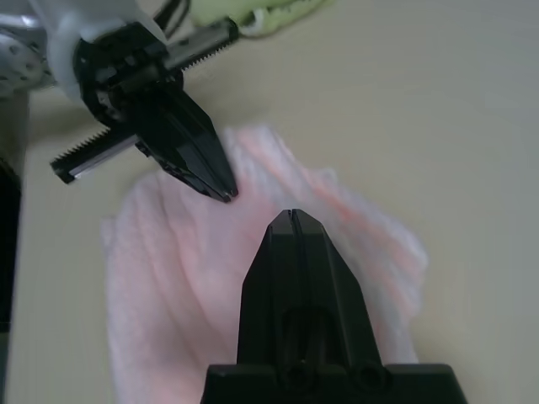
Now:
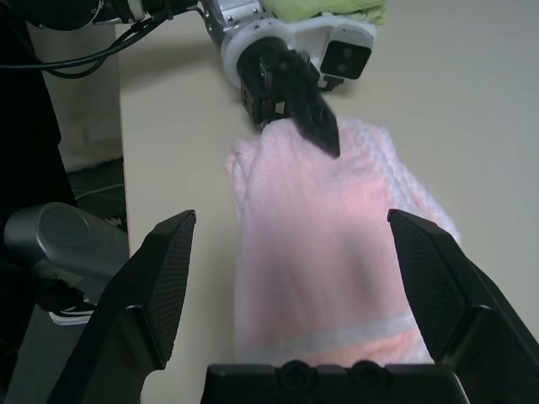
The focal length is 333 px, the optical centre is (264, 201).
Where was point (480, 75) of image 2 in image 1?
[482, 31]
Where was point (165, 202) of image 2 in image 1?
[66, 334]
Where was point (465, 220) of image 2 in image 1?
[526, 268]
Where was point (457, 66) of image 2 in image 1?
[448, 27]
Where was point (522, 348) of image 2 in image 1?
on the gripper
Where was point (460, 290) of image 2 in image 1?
on the gripper
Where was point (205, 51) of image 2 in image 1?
hidden
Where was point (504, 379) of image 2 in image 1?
on the gripper
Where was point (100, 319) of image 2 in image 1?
on the gripper
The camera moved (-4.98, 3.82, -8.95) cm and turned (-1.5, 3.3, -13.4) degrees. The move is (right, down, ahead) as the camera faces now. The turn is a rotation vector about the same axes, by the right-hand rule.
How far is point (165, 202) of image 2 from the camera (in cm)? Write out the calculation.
Match in image 1: (66, 334)
Lens distortion: small
Without the rotation = (66, 334) rotated by (1.5, -3.3, 13.4) degrees = (15, 276)
Disparity in x = 15 - 165 = -150 px
Pixels from centre = 15 - 264 = -249 px
Depth = (focal length * move right - pixels from centre * move ahead) / disparity = (333 * (-4.98) - (-249) * (-8.95)) / (-150) = (-1658.34 - 2228.55) / (-150) = -3886.89 / (-150) = 25.9 cm
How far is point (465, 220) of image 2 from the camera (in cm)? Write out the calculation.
Match in image 1: (526, 268)
Lens distortion: small
Without the rotation = (526, 268) rotated by (1.5, -3.3, 13.4) degrees = (475, 310)
Disparity in y = 310 - 220 = 90 px
Pixels from centre = 310 - 201 = 109 px
Depth = (focal length * move down - pixels from centre * move ahead) / disparity = (333 * 3.82 - 109 * (-8.95)) / 90 = (1272.06 - (-975.55)) / 90 = 2247.61 / 90 = 25.0 cm
